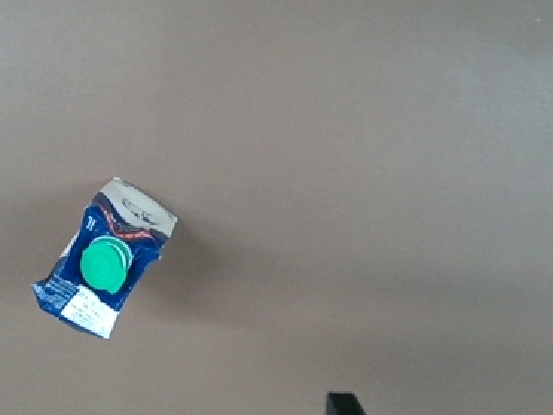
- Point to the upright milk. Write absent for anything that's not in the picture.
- x=103, y=259
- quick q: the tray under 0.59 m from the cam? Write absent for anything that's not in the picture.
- absent
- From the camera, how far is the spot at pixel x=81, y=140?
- 0.541 m
